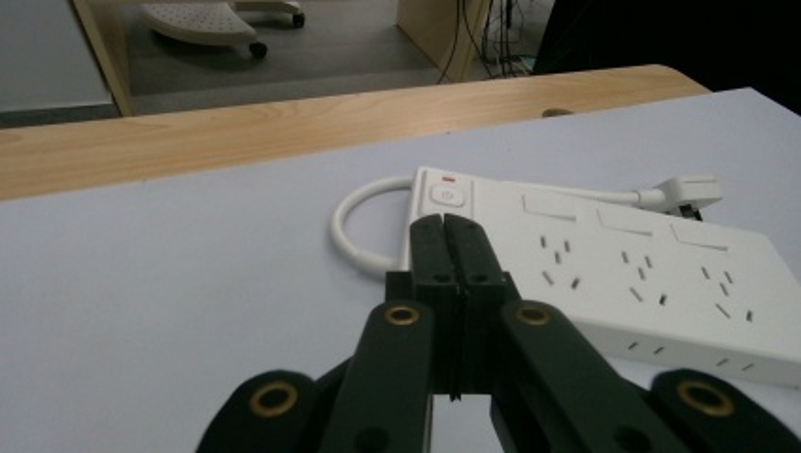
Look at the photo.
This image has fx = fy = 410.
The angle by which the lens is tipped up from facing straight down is 43 degrees.
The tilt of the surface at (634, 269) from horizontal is 2 degrees.
